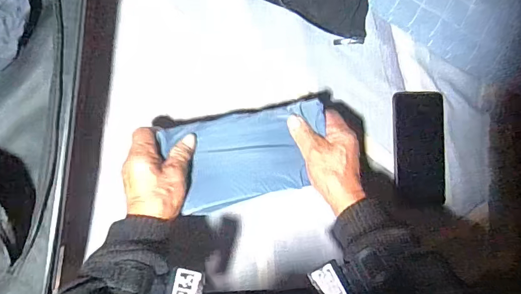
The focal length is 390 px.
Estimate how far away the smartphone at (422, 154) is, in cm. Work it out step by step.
Edges: (417, 91), (420, 201)
Real size parallel to the image plane ≈ 16.4 cm
Size in pixels = √((420 − 417)² + (201 − 91)²) = 110 px
Distance = focal length × real size / size in pixels = 390 × 16.4 / 110 = 58.1 cm
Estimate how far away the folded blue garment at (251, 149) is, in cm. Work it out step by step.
Edges: (160, 153), (324, 119)
Real size parallel to the image plane ≈ 21.4 cm
Size in pixels = √((324 − 160)² + (153 − 119)²) = 167 px
Distance = focal length × real size / size in pixels = 390 × 21.4 / 167 = 50.0 cm
